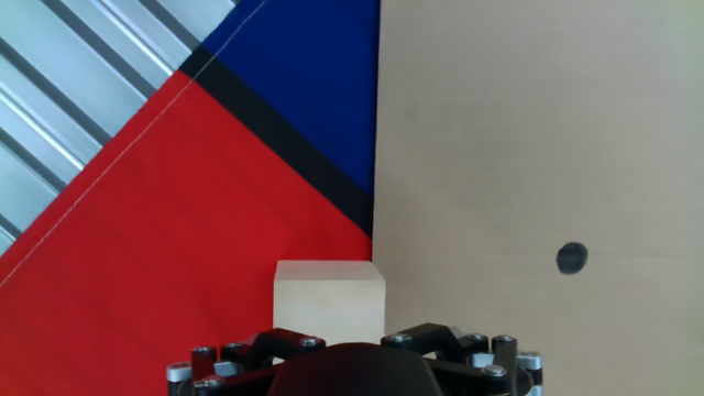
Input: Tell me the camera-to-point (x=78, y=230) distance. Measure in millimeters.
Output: About 292 millimetres
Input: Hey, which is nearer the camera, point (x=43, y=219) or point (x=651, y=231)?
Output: Point (x=43, y=219)
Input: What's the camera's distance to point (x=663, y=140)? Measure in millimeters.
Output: About 340 millimetres
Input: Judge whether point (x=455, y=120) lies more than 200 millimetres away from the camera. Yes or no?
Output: Yes
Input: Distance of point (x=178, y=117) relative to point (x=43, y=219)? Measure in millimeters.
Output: About 98 millimetres
